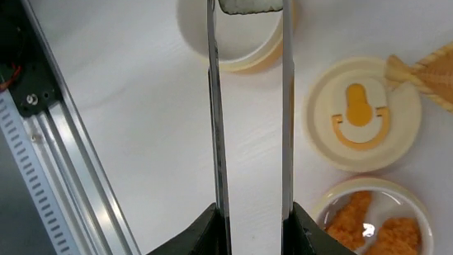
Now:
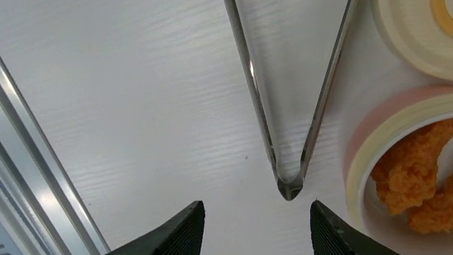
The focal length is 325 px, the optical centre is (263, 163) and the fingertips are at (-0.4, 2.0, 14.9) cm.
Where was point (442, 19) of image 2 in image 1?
[343, 140]
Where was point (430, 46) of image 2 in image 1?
[341, 155]
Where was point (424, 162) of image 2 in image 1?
[349, 223]
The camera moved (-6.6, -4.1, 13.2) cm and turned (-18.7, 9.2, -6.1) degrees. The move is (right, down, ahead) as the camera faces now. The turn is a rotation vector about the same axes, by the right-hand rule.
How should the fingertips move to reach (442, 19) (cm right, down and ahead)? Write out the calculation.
In image 1: (343, 140)
Lens distortion: small
With the camera's turn undone = (343, 140) rotated by (18.7, -9.2, 6.1) degrees = (301, 36)
Shift in x = 301 - 442 = -141 px
Pixels from centre = 301 - 263 = 38 px
Depth = (focal length * move right - pixels from centre * move ahead) / shift = (325 * (-6.6) - 38 * 13.2) / (-141) = (-2145 - 501.6) / (-141) = -2646.6 / (-141) = 18.8 cm
Right of the camera ~ 10.6 cm
Down from the camera ~ -8.4 cm
From the fingertips = (right, down, depth) - fingertips = (10.6, -8.4, 18.8) - (-0.4, 2.0, 14.9) = (11.0, -10.4, 3.9) cm
Between the fingers? no
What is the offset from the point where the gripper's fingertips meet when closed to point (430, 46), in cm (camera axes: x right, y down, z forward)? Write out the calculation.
In image 1: (341, 155)
Lens distortion: small
With the camera's turn undone = (341, 155) rotated by (18.7, -9.2, 6.1) degrees = (296, 52)
Shift in x = 296 - 430 = -134 px
Pixels from centre = 296 - 263 = 33 px
Depth = (focal length * move right - pixels from centre * move ahead) / shift = (325 * (-6.6) - 33 * 13.2) / (-134) = (-2145 - 435.6) / (-134) = -2580.6 / (-134) = 19.3 cm
Right of the camera ~ 10.1 cm
Down from the camera ~ -7.1 cm
From the fingertips = (right, down, depth) - fingertips = (10.1, -7.1, 19.3) - (-0.4, 2.0, 14.9) = (10.5, -9.1, 4.4) cm
Between the fingers? no
